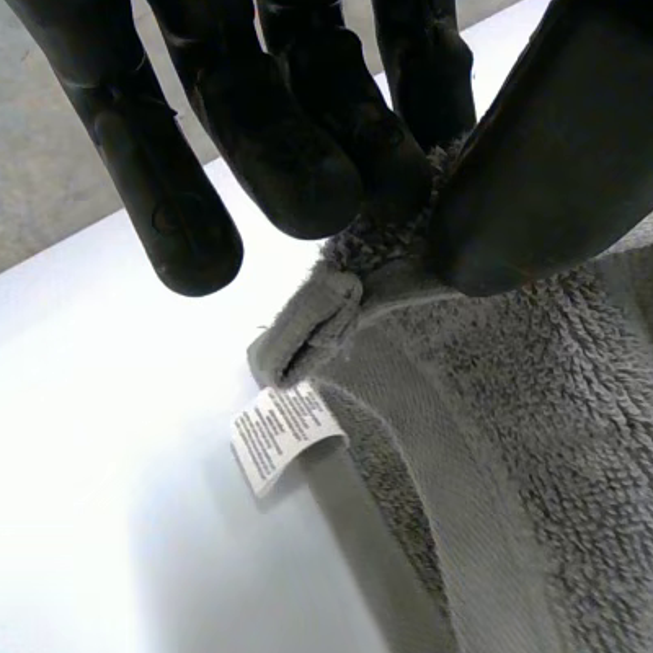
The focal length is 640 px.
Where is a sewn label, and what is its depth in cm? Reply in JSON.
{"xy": [281, 436], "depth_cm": 26.6}
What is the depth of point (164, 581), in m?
0.230
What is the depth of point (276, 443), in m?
0.264
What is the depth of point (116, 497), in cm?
27.4
